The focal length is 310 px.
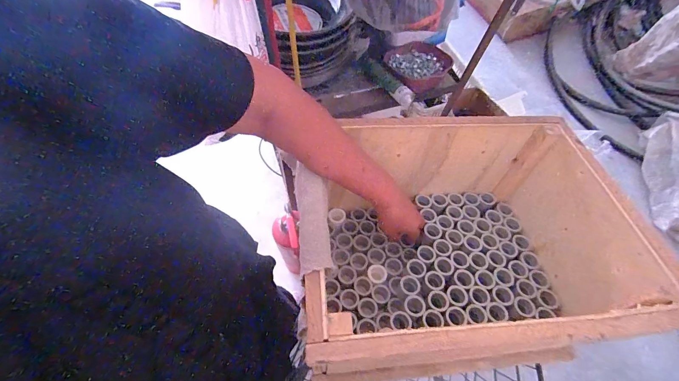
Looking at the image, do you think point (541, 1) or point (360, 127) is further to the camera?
point (541, 1)

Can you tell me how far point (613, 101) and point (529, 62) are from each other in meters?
0.537

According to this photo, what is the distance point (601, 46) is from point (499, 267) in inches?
92.40

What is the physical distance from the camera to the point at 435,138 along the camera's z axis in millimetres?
487

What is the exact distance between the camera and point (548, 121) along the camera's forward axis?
48.2 centimetres

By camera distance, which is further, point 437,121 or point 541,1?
point 541,1

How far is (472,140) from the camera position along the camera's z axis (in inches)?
19.52

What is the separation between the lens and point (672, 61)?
165.3 cm

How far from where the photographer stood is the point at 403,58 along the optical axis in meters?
0.974

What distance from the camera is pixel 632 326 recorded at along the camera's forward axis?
0.978 ft

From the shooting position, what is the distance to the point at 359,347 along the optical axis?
274 mm

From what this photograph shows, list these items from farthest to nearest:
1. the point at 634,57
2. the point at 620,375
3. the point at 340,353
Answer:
the point at 634,57, the point at 620,375, the point at 340,353

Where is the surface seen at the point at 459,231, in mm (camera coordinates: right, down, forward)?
(216, 73, 559)

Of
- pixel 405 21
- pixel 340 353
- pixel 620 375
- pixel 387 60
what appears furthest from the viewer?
pixel 620 375

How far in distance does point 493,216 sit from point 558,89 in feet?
6.065

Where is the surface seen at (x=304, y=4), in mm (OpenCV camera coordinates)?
(-99, -532, 882)

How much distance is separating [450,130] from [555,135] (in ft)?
0.529

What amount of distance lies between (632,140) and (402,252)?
189.2 cm

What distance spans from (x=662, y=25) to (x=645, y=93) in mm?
373

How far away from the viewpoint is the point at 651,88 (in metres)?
1.841

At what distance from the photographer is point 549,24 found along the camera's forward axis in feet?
6.896

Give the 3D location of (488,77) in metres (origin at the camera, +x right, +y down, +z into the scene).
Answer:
(0.962, -0.733, 2.007)

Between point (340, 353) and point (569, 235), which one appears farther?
point (569, 235)
